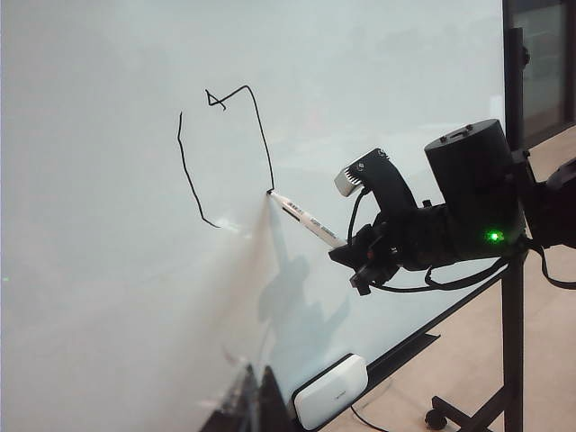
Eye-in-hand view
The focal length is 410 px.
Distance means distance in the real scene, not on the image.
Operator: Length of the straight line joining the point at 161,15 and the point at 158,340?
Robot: Around 350 mm, point to point.
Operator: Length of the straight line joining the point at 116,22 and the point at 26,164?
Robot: Around 156 mm, point to point.
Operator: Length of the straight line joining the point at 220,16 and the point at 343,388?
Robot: Around 528 mm, point to point.
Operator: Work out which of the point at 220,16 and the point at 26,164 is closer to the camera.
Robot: It looks like the point at 26,164 is nearer.
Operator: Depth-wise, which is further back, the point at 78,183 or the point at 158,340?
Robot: the point at 158,340
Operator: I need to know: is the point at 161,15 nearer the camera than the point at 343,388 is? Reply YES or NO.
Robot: YES
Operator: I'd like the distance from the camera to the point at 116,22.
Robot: Maybe 388 mm.
